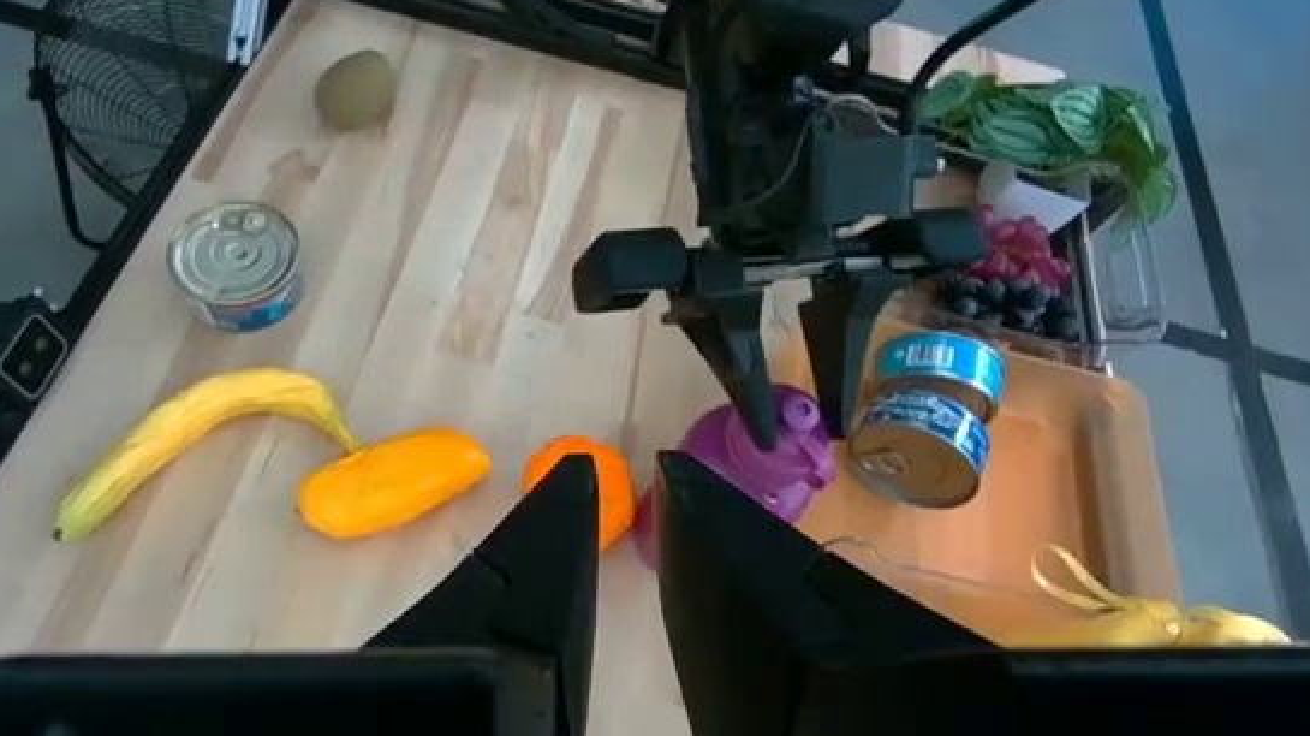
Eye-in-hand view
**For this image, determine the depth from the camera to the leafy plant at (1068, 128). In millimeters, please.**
590 mm.

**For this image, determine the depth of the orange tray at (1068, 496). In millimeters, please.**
574 mm.

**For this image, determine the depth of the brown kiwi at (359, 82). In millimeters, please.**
620 mm.

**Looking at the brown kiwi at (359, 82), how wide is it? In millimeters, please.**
62 mm.

